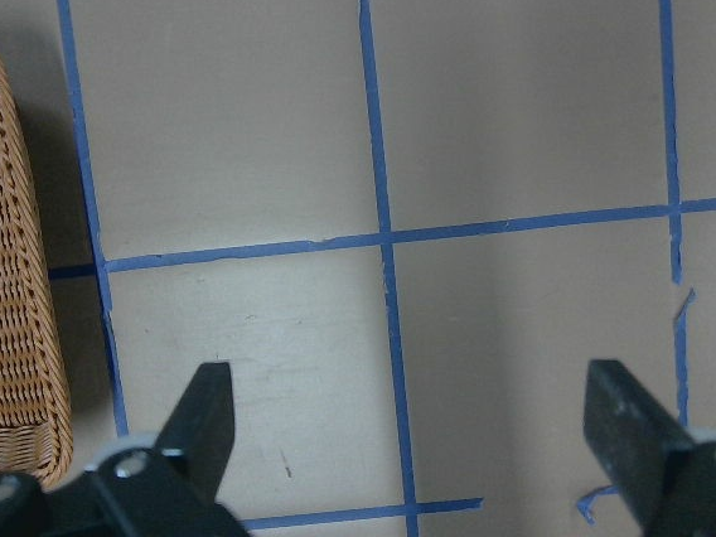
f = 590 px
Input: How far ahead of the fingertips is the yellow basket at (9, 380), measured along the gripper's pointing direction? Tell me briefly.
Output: 28.4 centimeters from the fingertips.
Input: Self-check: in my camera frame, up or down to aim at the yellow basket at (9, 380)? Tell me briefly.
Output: In the picture, down.
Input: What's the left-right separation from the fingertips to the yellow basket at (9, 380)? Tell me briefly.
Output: Best guess: 30.5 centimeters left.
